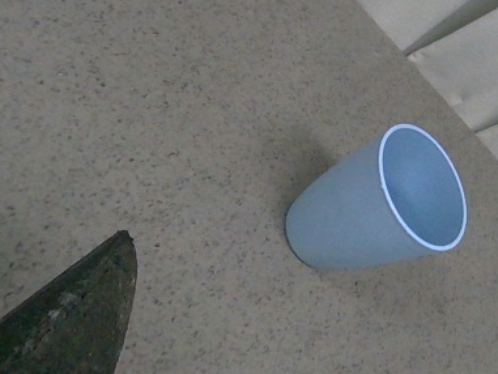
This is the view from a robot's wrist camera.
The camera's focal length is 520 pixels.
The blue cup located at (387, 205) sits 28 cm from the camera.
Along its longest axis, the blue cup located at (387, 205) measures 12 cm.
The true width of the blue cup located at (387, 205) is 7 cm.
